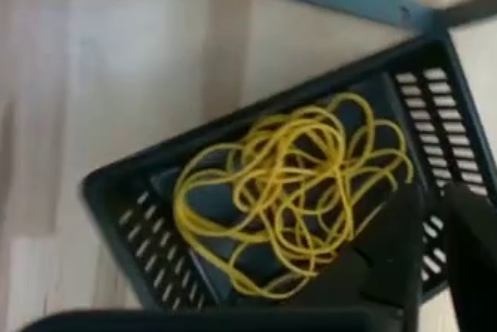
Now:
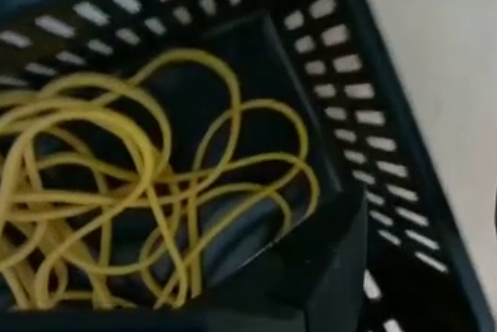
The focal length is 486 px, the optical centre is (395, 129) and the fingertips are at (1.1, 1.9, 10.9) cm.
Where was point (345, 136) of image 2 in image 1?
[428, 139]
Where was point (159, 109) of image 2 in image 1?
[340, 124]
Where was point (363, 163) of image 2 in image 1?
[441, 154]
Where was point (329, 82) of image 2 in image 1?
[425, 110]
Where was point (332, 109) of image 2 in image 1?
[422, 125]
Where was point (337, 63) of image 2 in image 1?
[436, 100]
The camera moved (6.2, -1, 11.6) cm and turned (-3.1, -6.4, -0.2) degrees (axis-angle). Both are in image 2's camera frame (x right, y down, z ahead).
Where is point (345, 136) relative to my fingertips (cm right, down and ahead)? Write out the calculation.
Same point in image 1: (428, 139)
Lens distortion: small
Corrected for the turn = (428, 139) rotated by (3.1, 6.4, 0.2) degrees = (483, 113)
Shift in x = 483 − 345 = 138 px
Pixels from centre = 483 − 395 = 88 px
Depth = (focal length × move right − pixels from centre × move ahead) ÷ shift = (486 × 6.2 − 88 × 11.6) ÷ 138 = (3013.2 − 1020.8) ÷ 138 = 1992.4 ÷ 138 = 14.4 cm
Right of the camera = (x − centre x) × depth ÷ focal length = (345 − 395) × 14.4 ÷ 486 = -1.5 cm
Down from the camera = (y − centre y) × depth ÷ focal length = (136 − 129) × 14.4 ÷ 486 = 0.2 cm
Offset = (right, down, depth) − fingertips = (-1.5, 0.2, 14.4) − (1.1, 1.9, 10.9) = (-2.6, -1.7, 3.5) cm
Is that point where the fingertips would close? no
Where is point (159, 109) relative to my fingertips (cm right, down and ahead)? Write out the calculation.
Same point in image 1: (340, 124)
Lens distortion: small
Corrected for the turn = (340, 124) rotated by (3.1, 6.4, 0.2) degrees = (395, 98)
Shift in x = 395 − 159 = 236 px
Pixels from centre = 395 − 395 = 0 px
Depth = (focal length × move right − pixels from centre × move ahead) ÷ shift = (486 × 6.2 − 0 × 11.6) ÷ 236 = (3013.2 − 0) ÷ 236 = 3013.2 ÷ 236 = 12.8 cm
Right of the camera = (x − centre x) × depth ÷ focal length = (159 − 395) × 12.8 ÷ 486 = -6.2 cm
Down from the camera = (y − centre y) × depth ÷ focal length = (109 − 129) × 12.8 ÷ 486 = -0.5 cm
Offset = (right, down, depth) − fingertips = (-6.2, -0.5, 12.8) − (1.1, 1.9, 10.9) = (-7.3, -2.4, 1.9) cm
Is that point where the fingertips would close? no
